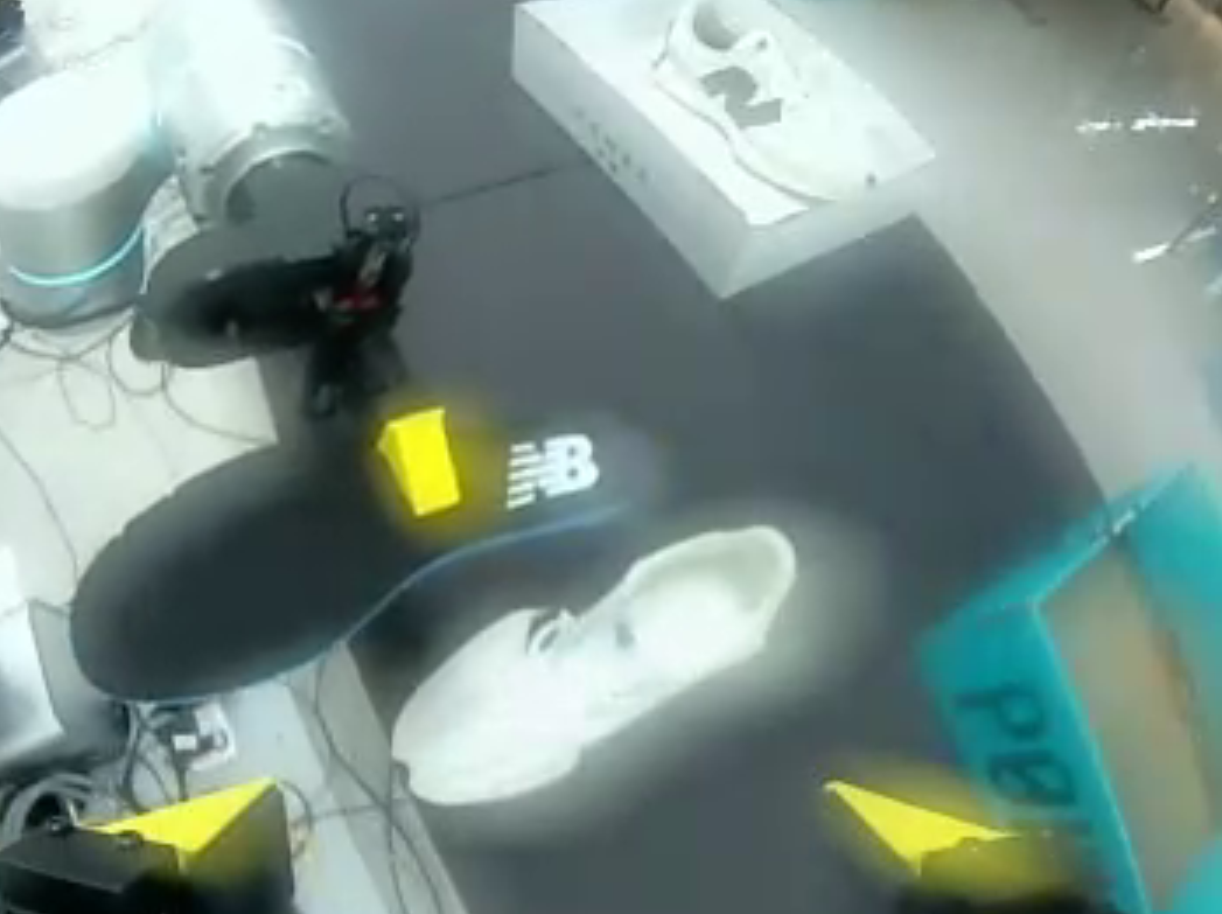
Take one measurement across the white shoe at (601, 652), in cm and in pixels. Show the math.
Real size ≈ 28.1 cm
Edges: (408, 776), (783, 537)
Size in pixels = √((783 - 408)² + (776 - 537)²) = 445 px
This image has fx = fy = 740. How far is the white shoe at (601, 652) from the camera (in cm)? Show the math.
Distance from the camera = focal length · real size / size in pixels = 740 · 28.1 / 445 = 46.7 cm
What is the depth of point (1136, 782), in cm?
51.6
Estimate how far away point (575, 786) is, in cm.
50.3
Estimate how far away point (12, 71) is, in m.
1.396
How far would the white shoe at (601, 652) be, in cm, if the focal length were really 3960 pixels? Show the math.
Distance from the camera = focal length · real size / size in pixels = 3960 · 28.1 / 445 = 250.1 cm
